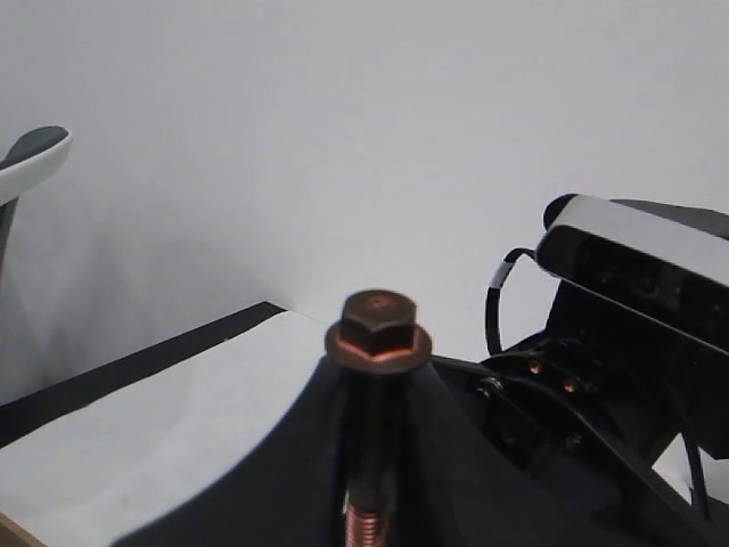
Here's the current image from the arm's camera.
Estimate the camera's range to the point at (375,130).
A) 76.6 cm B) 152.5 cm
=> A
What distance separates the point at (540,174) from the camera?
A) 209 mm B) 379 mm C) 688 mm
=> C
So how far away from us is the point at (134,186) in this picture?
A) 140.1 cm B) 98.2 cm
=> B
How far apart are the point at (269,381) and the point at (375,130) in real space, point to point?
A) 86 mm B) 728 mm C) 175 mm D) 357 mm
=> D
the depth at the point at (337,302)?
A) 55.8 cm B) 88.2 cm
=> B
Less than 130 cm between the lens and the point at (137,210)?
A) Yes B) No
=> A
